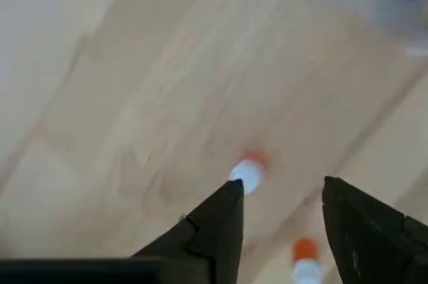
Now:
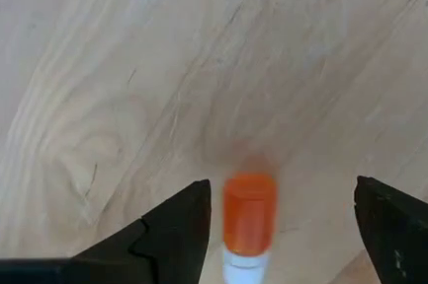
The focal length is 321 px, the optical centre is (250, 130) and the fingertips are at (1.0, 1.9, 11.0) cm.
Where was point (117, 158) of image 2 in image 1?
[162, 150]
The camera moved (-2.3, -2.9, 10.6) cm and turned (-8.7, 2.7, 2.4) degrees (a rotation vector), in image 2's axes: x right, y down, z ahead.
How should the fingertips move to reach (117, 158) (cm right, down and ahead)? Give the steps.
In image 1: (162, 150)
Lens distortion: small
With the camera's turn undone = (162, 150) rotated by (8.7, -2.7, -2.4) degrees = (145, 105)
Parallax in y = 105 - 158 = -53 px
Pixels from centre = 105 - 130 = -25 px
Depth = (focal length * move down - pixels from centre * move ahead) / parallax = (321 * (-2.9) - (-25) * 10.6) / (-53) = (-930.9 - (-265)) / (-53) = -665.9 / (-53) = 12.6 cm
Right of the camera = (x - centre x) * depth / focal length = (117 - 250) * 12.6 / 321 = -5.2 cm
Down from the camera = (y - centre y) * depth / focal length = (158 - 130) * 12.6 / 321 = 1.1 cm
Offset = (right, down, depth) - fingertips = (-5.2, 1.1, 12.6) - (1.0, 1.9, 11.0) = (-6.2, -0.8, 1.6) cm
Between the fingers? no
